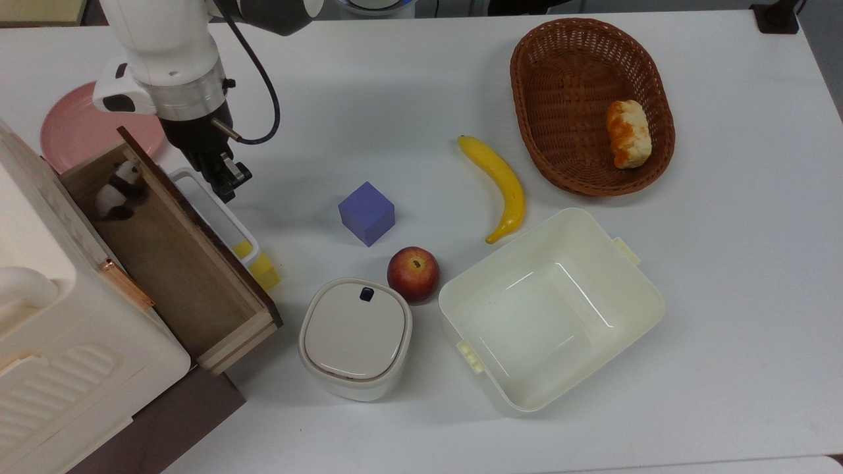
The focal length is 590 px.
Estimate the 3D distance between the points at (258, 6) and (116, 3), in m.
0.123
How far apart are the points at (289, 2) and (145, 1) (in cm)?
12.6
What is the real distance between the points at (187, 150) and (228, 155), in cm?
4.7
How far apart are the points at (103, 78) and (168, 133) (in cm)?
8.1
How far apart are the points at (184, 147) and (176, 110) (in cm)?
6.5
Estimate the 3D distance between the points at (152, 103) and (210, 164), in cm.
11.8
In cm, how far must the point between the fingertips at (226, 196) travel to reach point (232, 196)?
1.8
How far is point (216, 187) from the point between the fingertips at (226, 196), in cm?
4.0
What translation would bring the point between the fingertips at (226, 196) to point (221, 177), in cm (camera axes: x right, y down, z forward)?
0.9, -2.1, -4.5
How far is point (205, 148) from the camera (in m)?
0.651
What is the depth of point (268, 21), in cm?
56.9
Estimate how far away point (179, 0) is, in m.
0.508
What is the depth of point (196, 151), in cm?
65.2
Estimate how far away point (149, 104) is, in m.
0.586
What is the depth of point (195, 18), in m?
0.532
